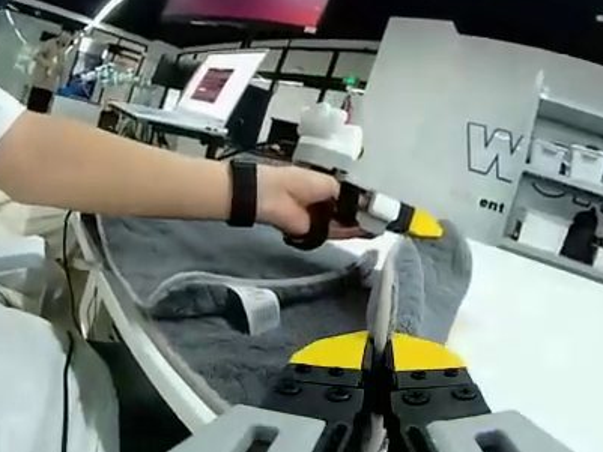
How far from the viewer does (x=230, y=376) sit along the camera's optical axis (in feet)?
0.574

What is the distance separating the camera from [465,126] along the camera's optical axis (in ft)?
8.146

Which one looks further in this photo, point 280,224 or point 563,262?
point 563,262

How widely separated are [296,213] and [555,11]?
295.1 centimetres

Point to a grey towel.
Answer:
(247, 302)

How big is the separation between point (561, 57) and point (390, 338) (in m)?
3.293

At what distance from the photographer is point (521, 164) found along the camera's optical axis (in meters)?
1.746

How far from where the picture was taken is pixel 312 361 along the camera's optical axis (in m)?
0.092

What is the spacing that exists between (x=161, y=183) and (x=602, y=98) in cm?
321.4

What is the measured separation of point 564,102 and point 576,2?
0.962 metres

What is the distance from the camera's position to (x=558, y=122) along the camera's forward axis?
1850 mm

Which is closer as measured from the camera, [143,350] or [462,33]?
[143,350]

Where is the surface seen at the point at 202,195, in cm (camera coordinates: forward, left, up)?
(28.4, 9.3, 2.6)

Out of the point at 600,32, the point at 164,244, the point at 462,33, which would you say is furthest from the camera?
the point at 462,33

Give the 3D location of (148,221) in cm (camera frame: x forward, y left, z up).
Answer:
(36.1, 19.1, 0.1)

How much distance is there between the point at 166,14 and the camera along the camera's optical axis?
31.68 inches

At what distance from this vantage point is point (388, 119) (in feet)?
9.246

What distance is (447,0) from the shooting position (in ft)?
7.154
